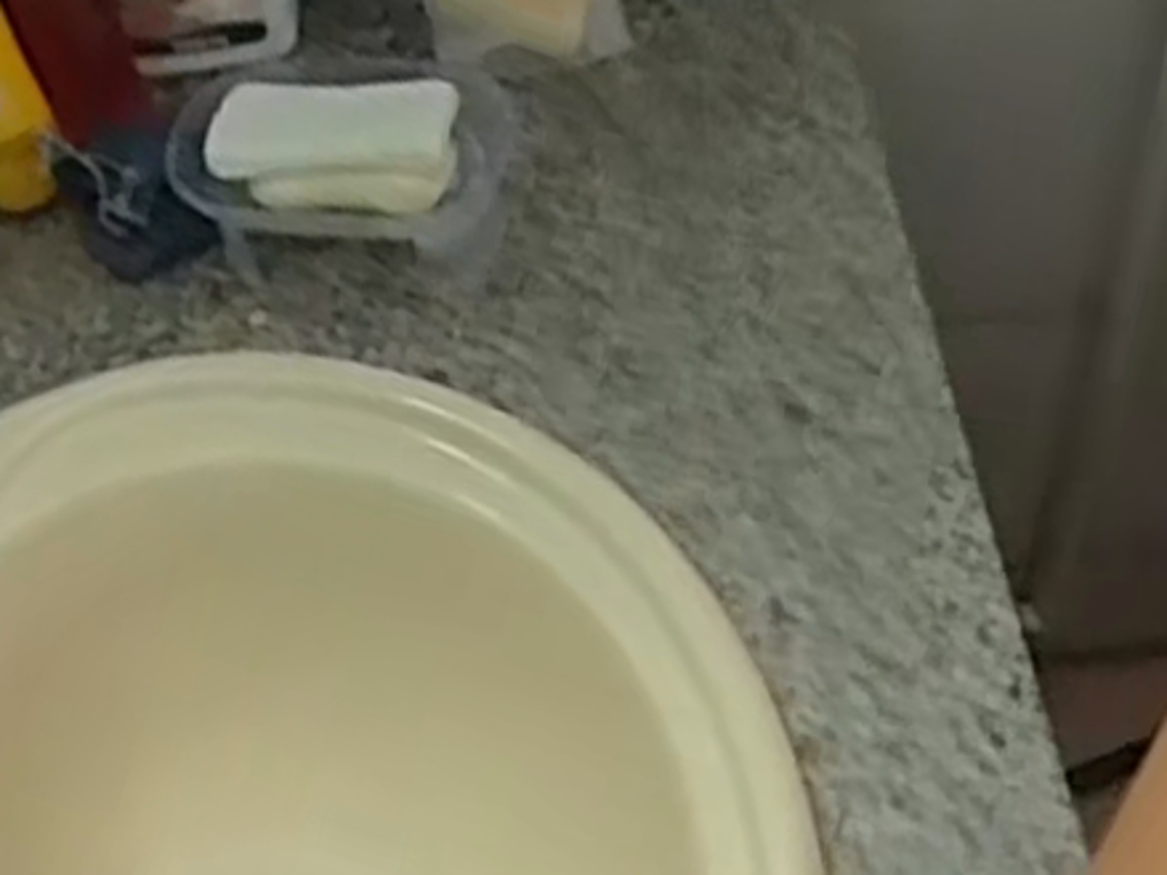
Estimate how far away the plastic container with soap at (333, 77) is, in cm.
81.5
